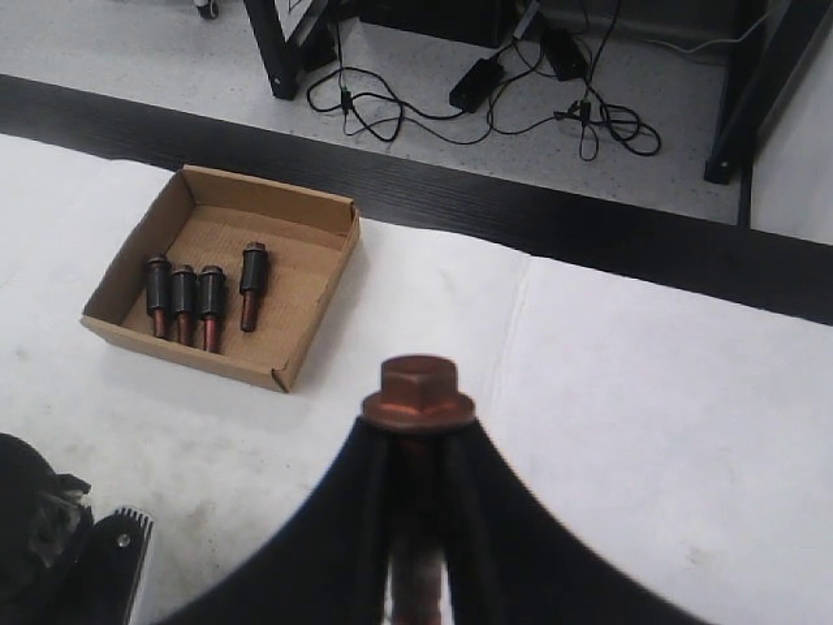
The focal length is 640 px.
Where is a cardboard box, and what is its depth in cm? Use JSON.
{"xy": [319, 280], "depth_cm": 51.0}
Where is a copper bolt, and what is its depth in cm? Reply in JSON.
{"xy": [417, 389], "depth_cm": 10.8}
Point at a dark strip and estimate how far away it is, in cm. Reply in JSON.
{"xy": [585, 229], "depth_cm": 52.8}
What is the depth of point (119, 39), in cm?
181.0
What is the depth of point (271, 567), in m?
0.07
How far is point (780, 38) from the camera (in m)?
1.16
